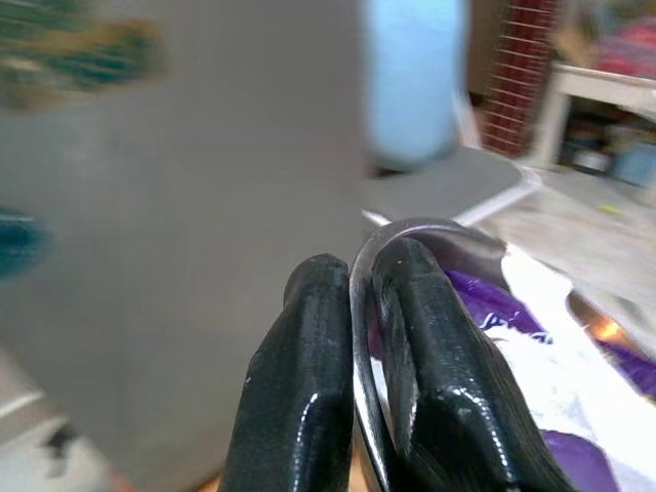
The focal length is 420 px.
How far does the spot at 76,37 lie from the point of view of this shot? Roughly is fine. I'd say 11 inches.
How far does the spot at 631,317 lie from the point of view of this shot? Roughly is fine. I'd say 42 inches.
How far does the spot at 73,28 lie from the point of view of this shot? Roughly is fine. I'd say 11 inches.
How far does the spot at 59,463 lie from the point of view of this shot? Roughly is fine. I'd say 34 inches.
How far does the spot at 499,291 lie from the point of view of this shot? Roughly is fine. I'd say 6 inches.
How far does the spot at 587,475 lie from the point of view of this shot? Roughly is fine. I'd say 4 inches.
